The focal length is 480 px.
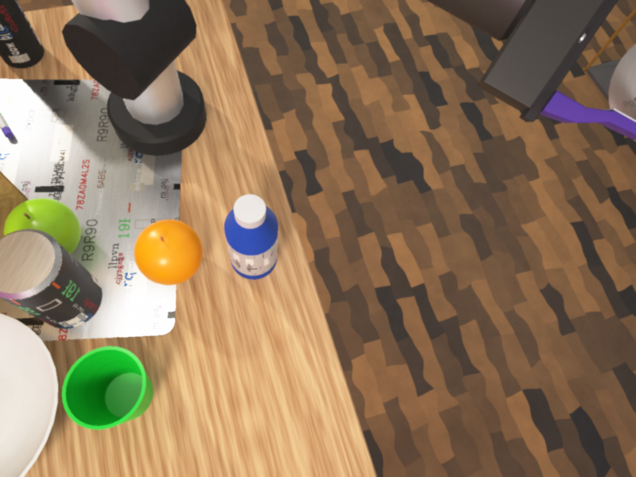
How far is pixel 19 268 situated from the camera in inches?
16.37

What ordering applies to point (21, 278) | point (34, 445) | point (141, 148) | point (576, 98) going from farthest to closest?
1. point (576, 98)
2. point (141, 148)
3. point (34, 445)
4. point (21, 278)

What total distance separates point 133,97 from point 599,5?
431mm

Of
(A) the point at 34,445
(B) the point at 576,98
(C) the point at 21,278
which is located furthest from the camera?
(B) the point at 576,98

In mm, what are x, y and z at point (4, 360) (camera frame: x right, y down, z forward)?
(-322, 125, 492)

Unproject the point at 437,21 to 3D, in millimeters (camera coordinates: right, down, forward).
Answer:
(480, -869, 1923)

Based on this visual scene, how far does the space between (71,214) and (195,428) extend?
0.869ft

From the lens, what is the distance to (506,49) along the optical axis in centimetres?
25.2

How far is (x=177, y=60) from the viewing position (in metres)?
0.675

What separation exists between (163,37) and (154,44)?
0.044 feet

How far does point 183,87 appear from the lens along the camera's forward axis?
2.015 feet

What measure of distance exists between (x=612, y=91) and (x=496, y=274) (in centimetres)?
128.1

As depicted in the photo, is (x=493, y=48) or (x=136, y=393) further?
(x=493, y=48)

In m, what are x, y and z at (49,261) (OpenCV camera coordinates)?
(-0.235, 0.020, 0.421)

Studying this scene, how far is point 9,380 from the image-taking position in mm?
489

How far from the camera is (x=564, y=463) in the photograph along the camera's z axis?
1303 millimetres

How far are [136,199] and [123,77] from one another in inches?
6.13

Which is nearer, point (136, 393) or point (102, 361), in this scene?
point (102, 361)

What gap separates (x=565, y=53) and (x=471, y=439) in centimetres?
127.3

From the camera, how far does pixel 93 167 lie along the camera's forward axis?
1.957ft

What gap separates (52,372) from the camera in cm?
45.2

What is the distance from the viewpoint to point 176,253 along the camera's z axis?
0.496 m
